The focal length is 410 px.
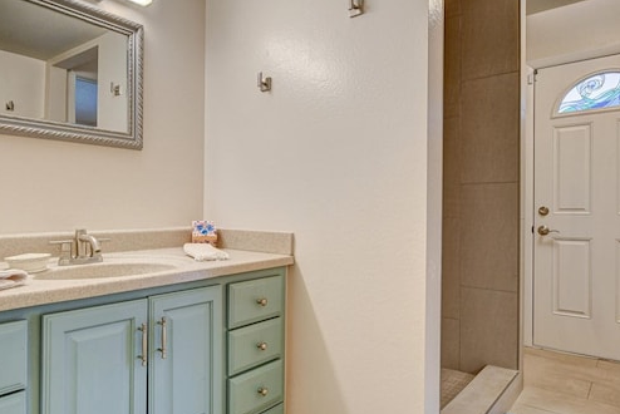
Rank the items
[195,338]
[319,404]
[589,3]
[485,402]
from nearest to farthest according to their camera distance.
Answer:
[195,338]
[319,404]
[485,402]
[589,3]

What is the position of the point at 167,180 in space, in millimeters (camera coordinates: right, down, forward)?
(-706, -133, 1961)

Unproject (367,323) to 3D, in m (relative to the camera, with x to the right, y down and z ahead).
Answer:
(0.21, 0.43, 1.53)

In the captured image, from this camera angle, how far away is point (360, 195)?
155cm

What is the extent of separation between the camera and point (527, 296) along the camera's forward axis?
3169mm

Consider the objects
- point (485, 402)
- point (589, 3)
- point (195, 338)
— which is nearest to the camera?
point (195, 338)

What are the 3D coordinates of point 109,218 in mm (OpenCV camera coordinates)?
(-882, 52, 1725)

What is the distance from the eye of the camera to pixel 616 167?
285 centimetres

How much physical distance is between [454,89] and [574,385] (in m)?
1.86

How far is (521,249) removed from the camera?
237cm

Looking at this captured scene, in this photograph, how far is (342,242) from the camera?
1.60 metres

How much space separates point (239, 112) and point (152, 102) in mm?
414

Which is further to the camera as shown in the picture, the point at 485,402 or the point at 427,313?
the point at 485,402

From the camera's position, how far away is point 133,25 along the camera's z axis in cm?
177

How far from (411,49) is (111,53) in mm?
1251

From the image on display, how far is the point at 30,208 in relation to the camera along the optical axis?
147 cm

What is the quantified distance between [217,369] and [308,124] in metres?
1.01

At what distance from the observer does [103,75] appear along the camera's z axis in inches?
67.0

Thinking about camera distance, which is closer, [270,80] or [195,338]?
[195,338]

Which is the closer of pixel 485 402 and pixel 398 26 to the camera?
pixel 398 26

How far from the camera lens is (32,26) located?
147 cm

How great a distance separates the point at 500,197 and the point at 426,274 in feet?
4.18

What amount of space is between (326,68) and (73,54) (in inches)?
41.1
